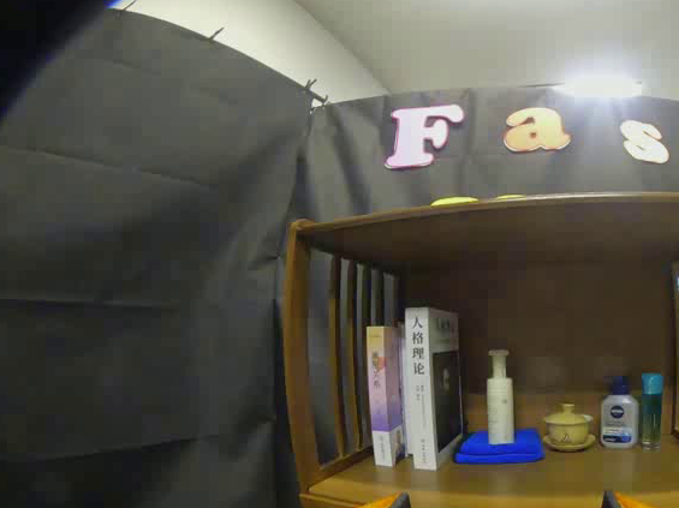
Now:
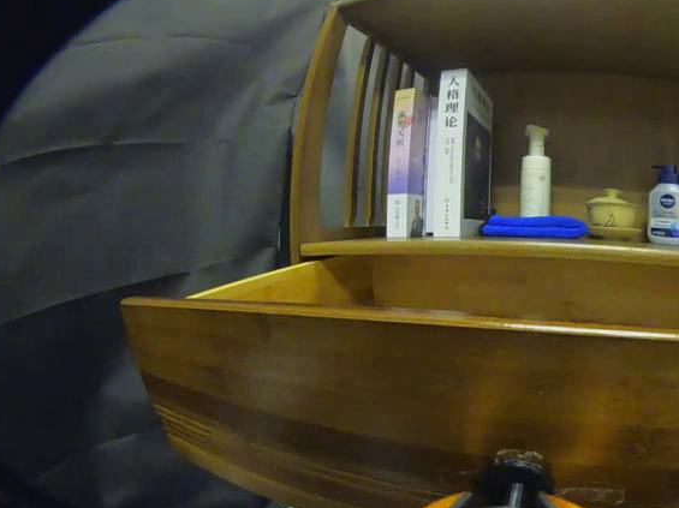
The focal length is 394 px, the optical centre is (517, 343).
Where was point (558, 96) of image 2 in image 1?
[518, 294]
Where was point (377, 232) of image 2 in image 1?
[367, 455]
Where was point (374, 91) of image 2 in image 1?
[347, 310]
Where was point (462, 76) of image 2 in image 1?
[424, 315]
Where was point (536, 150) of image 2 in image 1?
[499, 373]
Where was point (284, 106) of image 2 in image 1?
[266, 271]
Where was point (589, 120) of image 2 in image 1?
[547, 318]
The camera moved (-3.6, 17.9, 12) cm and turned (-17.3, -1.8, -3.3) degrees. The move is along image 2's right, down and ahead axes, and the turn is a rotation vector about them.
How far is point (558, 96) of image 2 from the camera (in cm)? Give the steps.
Match in image 1: (518, 294)
Lens distortion: too large to triangulate
Depth ≈ 55.8 cm
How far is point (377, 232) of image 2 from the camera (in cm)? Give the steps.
Match in image 1: (367, 455)
Lens distortion: too large to triangulate
Depth ≈ 50.2 cm
